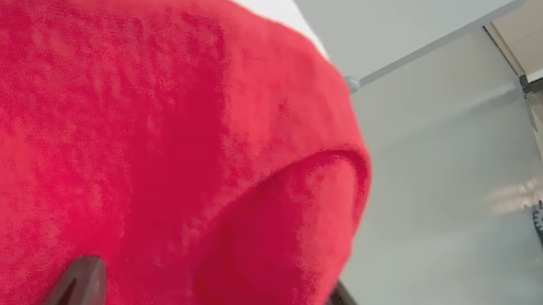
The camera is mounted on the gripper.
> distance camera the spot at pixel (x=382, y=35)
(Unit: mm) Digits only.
771
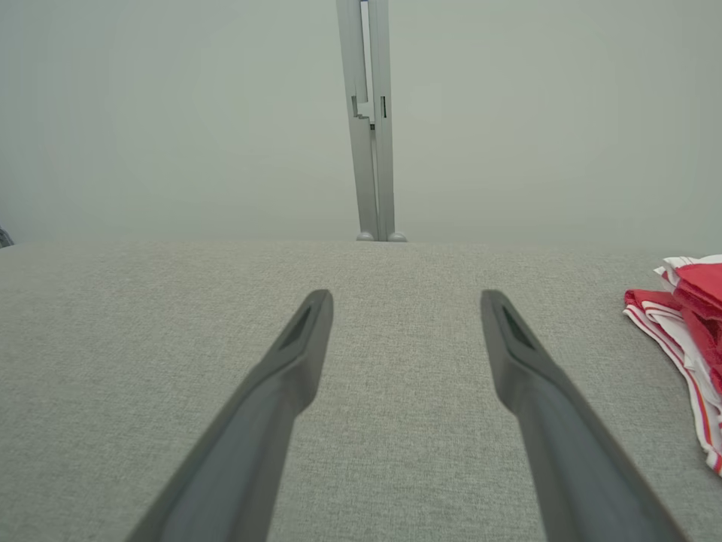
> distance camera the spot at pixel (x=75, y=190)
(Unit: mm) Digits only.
911
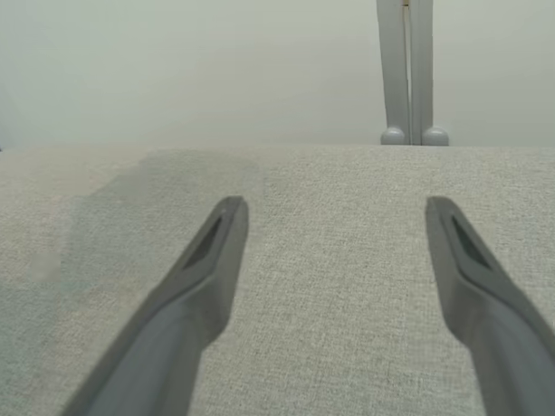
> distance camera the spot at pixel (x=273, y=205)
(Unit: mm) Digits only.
364
